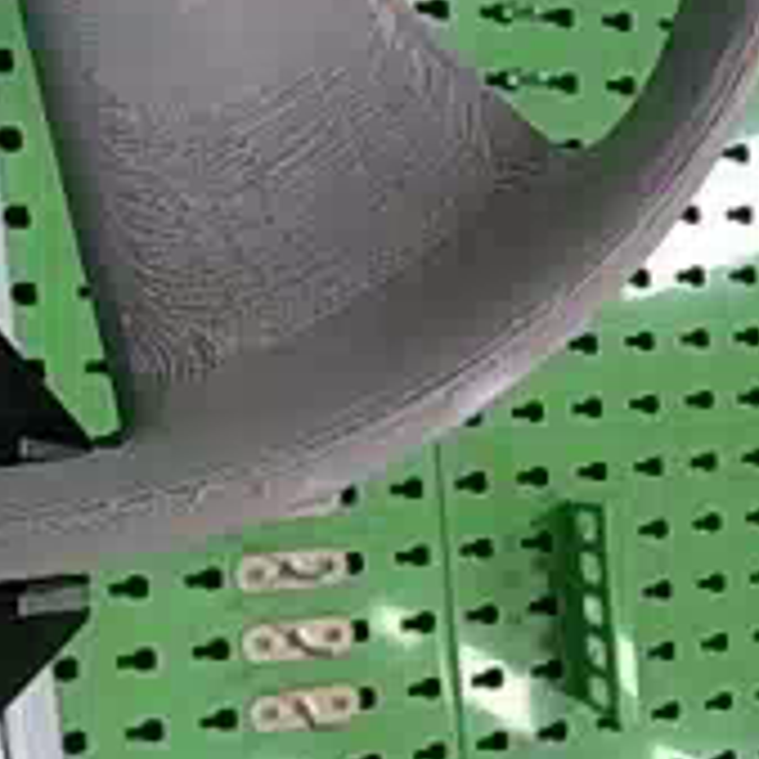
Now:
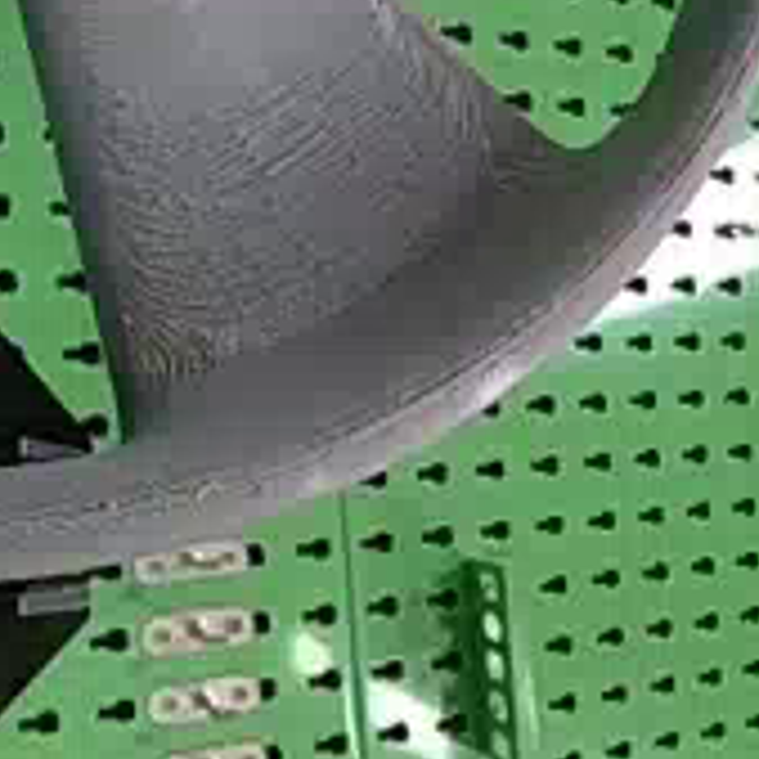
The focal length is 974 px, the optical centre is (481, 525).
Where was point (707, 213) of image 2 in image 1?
out of view
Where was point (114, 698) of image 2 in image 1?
[209, 636]
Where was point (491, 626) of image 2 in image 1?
[589, 569]
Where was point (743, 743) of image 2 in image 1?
out of view
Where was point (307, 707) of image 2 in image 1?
[400, 649]
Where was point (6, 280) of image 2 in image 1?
hidden
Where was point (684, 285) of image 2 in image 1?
out of view
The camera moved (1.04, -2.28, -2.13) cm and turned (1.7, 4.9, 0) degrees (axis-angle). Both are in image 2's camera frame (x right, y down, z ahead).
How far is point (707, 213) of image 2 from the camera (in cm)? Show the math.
Match in image 1: out of view, so can't triangulate
Depth ≈ 85.6 cm
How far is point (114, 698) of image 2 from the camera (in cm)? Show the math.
Match in image 1: (209, 636)
Lens distortion: small
Without the rotation = (209, 636) rotated by (-1.7, -4.9, 0) degrees = (116, 669)
Shift in y = 669 - 698 = -29 px
Pixels from centre = 669 - 525 = 144 px
Depth = (focal length × move down - pixels from centre × move ahead) / shift = (974 × (-2.28) - 144 × (-2.13)) / (-29) = (-2220.72 - (-306.72)) / (-29) = -1914 / (-29) = 66.0 cm
